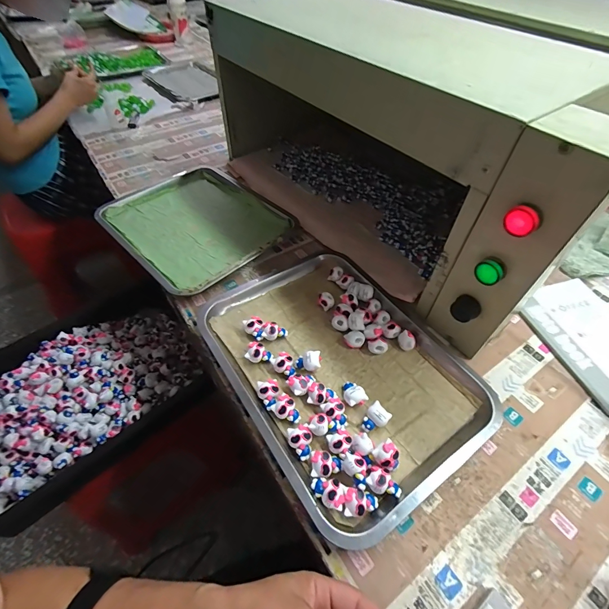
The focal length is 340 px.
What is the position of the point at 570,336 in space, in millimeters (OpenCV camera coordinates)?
(375, 45, 473)

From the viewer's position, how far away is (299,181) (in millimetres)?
701

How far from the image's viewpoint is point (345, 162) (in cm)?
68.7

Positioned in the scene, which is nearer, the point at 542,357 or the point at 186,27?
the point at 542,357

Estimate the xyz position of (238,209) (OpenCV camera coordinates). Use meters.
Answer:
(-0.127, -0.183, 0.646)

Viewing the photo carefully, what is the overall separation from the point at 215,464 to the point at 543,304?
0.80 meters

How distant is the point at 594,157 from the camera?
25.4 centimetres

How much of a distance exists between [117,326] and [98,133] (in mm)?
561

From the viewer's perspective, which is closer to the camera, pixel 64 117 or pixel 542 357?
pixel 542 357

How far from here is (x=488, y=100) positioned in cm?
30.5

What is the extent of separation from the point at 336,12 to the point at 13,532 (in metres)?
0.93

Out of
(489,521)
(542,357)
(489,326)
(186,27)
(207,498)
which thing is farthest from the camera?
(186,27)

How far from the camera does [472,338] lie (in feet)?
1.41

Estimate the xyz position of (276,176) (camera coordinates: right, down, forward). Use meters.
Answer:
(-0.060, -0.273, 0.715)

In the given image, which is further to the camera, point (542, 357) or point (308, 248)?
point (308, 248)

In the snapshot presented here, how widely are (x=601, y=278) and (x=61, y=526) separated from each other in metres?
1.34

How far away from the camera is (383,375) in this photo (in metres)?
0.43

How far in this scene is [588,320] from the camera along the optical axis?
0.49 meters

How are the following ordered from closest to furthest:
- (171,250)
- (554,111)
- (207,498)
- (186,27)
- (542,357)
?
(554,111), (542,357), (171,250), (207,498), (186,27)

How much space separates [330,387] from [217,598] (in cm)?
22.9

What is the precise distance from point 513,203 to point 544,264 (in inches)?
2.58

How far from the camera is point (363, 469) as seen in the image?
13.36 inches

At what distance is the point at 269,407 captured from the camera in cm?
39.1
